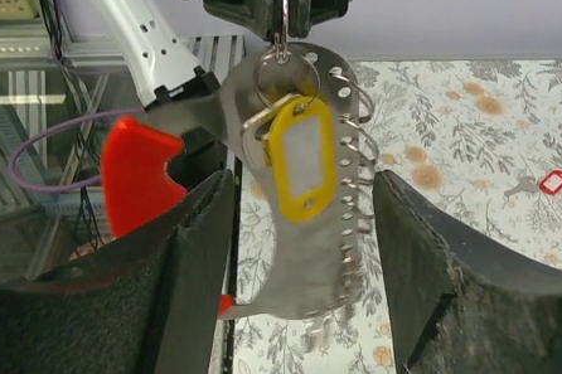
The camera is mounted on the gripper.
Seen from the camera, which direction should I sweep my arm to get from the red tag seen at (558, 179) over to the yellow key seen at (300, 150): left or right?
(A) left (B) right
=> (A) left
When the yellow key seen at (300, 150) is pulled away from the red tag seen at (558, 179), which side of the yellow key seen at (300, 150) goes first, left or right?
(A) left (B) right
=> (A) left
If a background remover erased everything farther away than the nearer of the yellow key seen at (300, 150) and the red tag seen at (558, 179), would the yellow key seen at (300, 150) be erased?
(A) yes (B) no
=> (B) no
